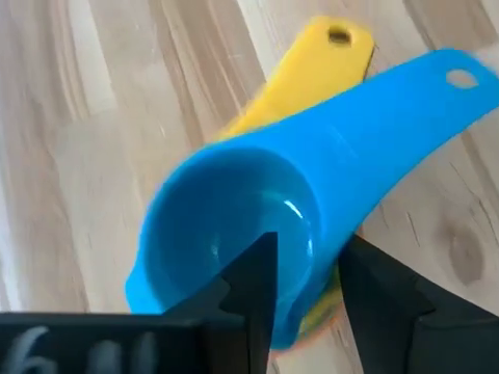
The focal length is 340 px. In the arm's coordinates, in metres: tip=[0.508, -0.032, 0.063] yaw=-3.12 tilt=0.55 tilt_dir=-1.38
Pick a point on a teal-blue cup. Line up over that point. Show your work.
Teal-blue cup: pixel (258, 208)
Going straight down, the gripper lands at: (312, 248)
Gap right in the picture ≈ -0.018 m
Gap up in the picture ≈ 0.013 m
Picture right, in the arm's axes = (cos(yaw), sin(yaw)) = (cos(-3.12), sin(-3.12)) = (-1.000, -0.022)
Picture up, in the arm's axes = (-sin(yaw), cos(yaw)) = (0.022, -1.000)
Move = gap right × picture right + gap up × picture up = -0.018 × (-1.000, -0.022) + 0.013 × (0.022, -1.000) = (0.018, -0.013) m
Target = tip + move = (0.508, -0.032) + (0.018, -0.013) = (0.526, -0.045) m
Distance to move = √(0.018² + (-0.013)²) = 0.022 m
Lined up already (within 0.02 m)? 0.022 ≥ 0.02, so no
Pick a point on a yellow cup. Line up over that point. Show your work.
Yellow cup: pixel (300, 72)
Going straight down, the gripper lands at: (312, 248)
Gap right in the picture ≈ -0.003 m
Gap up in the picture ≈ 0.065 m
Picture right, in the arm's axes = (cos(yaw), sin(yaw)) = (cos(-3.12), sin(-3.12)) = (-1.000, -0.022)
Picture up, in the arm's axes = (-sin(yaw), cos(yaw)) = (0.022, -1.000)
Move = gap right × picture right + gap up × picture up = -0.003 × (-1.000, -0.022) + 0.065 × (0.022, -1.000) = (0.004, -0.065) m
Target = tip + move = (0.508, -0.032) + (0.004, -0.065) = (0.512, -0.097) m
Distance to move = √(0.004² + (-0.065)²) = 0.065 m
Lined up already (within 0.02 m)? 0.065 ≥ 0.02, so no
